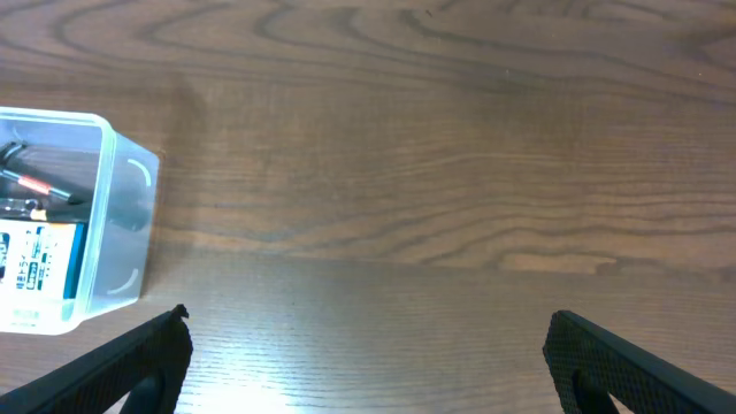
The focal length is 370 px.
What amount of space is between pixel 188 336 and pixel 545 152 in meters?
0.404

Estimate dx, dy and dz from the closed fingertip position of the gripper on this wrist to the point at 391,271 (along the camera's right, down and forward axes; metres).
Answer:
(0.028, 0.035, 0.297)

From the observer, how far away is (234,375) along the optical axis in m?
0.382

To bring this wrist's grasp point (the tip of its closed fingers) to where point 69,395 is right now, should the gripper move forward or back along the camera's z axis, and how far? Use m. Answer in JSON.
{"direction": "back", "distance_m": 0.036}

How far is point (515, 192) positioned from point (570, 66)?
0.525 feet

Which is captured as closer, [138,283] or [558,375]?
[558,375]

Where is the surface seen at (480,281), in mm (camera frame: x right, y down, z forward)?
(120, 79, 388)

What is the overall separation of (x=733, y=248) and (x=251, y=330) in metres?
0.509

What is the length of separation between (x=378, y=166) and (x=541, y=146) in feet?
0.584

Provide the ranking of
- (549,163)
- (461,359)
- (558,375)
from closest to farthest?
(558,375), (461,359), (549,163)

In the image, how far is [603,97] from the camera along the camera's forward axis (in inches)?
16.17

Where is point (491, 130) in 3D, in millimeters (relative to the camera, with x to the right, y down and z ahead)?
(139, -82, 409)

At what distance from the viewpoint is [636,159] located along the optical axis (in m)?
0.400

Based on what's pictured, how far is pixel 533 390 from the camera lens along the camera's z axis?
1.221 ft

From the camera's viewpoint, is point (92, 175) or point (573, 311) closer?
point (573, 311)

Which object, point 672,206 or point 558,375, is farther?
point 672,206

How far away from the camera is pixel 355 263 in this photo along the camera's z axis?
39.4cm

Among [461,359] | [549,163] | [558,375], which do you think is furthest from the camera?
[549,163]

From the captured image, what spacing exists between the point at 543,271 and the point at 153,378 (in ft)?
1.263

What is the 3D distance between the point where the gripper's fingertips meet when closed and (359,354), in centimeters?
31.0

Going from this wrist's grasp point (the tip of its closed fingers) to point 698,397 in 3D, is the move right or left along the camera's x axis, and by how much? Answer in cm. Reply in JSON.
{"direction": "right", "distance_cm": 5.4}

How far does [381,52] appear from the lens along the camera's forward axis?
425mm

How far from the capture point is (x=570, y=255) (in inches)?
15.31

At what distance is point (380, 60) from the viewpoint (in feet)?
1.389

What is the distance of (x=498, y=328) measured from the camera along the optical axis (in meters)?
0.381

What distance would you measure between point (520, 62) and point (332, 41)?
0.701 ft

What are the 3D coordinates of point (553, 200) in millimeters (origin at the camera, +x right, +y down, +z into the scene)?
(202, -5, 397)
